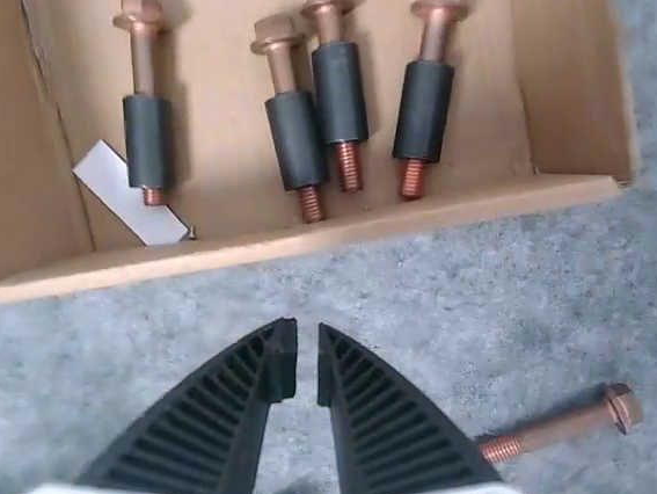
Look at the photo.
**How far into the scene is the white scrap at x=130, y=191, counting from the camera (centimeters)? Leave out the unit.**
21.5

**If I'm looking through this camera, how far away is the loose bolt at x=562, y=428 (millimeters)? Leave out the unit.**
204

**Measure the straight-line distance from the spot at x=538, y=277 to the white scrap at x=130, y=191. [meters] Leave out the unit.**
0.168

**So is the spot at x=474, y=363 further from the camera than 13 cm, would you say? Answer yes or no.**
yes

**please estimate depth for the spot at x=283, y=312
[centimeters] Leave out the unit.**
21.9

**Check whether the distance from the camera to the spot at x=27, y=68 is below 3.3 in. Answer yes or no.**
no

